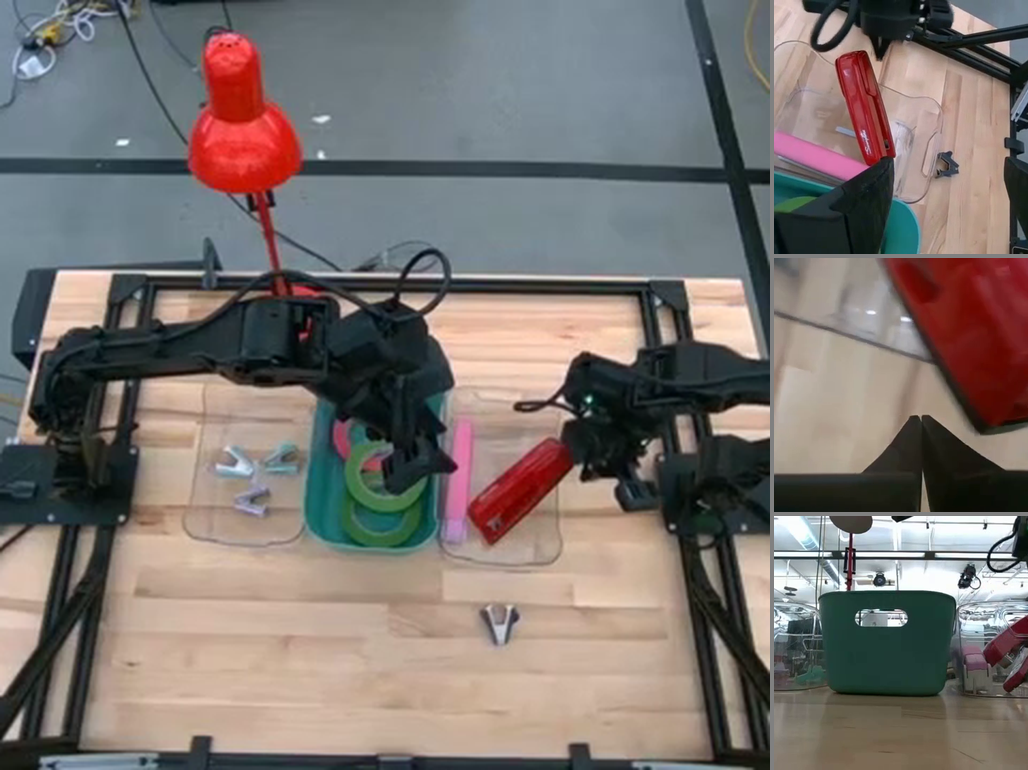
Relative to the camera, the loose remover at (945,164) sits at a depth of 45.5 cm.
